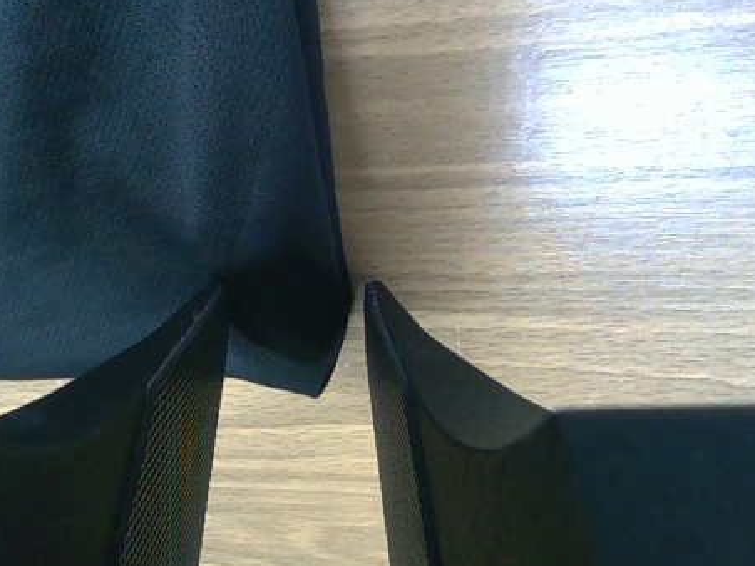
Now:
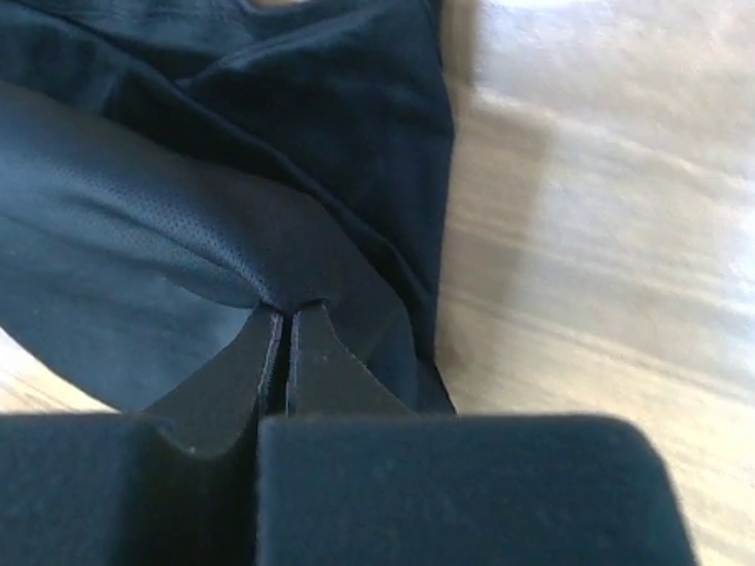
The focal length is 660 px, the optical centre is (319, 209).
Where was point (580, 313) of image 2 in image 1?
[502, 128]
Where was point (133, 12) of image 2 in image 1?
out of view
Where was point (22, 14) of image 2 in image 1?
out of view
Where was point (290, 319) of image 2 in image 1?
on the gripper
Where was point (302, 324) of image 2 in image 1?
on the gripper
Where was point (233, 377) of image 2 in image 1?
on the gripper
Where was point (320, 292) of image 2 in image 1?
moved
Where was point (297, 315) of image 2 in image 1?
on the gripper
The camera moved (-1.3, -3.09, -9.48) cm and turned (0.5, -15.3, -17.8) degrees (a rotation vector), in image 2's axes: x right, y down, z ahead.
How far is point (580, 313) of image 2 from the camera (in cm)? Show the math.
In image 1: (502, 128)
Lens distortion: small
Corrected for the turn = (502, 128) rotated by (-0.5, 15.3, 17.8) degrees = (727, 221)
Disparity in x = 727 - 580 = 147 px
Pixels from centre = 727 - 319 = 408 px
Depth = (focal length * move right - pixels from centre * move ahead) / disparity = (660 * (-1.3) - 408 * (-9.48)) / 147 = (-858 - (-3867.84)) / 147 = 3009.84 / 147 = 20.5 cm
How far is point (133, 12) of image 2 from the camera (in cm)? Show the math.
In image 1: out of view, so can't triangulate
Depth by eye: about 25.6 cm
